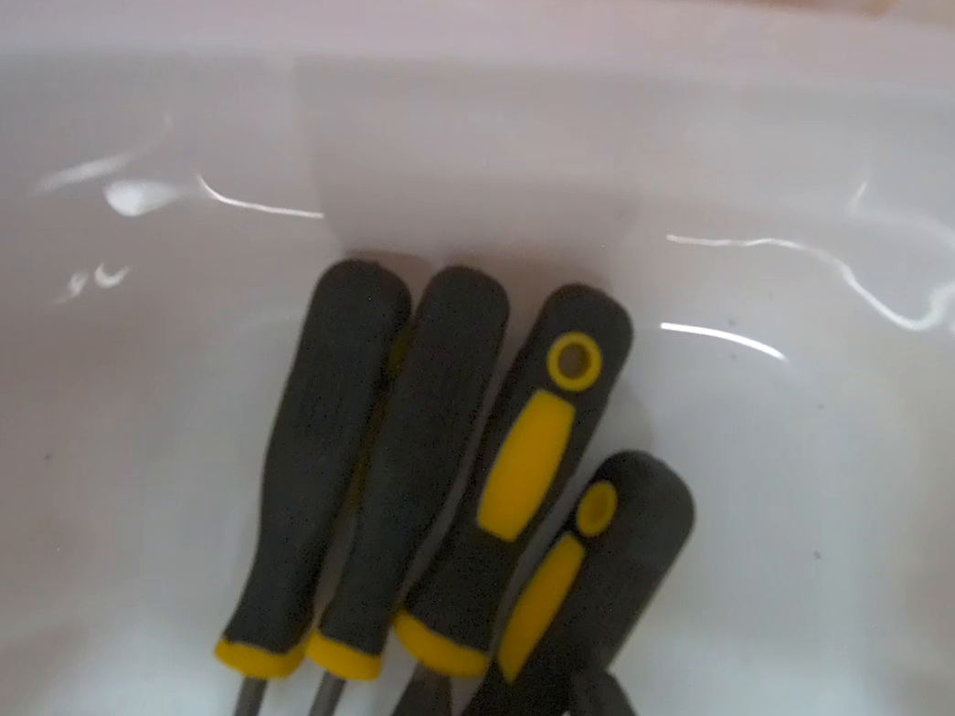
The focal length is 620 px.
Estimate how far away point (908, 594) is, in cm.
10.9
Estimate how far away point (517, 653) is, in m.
0.091
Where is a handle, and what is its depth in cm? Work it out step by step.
Pixel: (360, 304)
Opposite edges: (266, 455), (350, 481)
Size in pixels = sqrt((350 - 266)^2 + (481 - 455)^2) = 88 px
True size: about 1.3 cm
Depth = focal length * true size / size in pixels = 620 * 1.3 / 88 = 9.2 cm
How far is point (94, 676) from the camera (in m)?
0.109
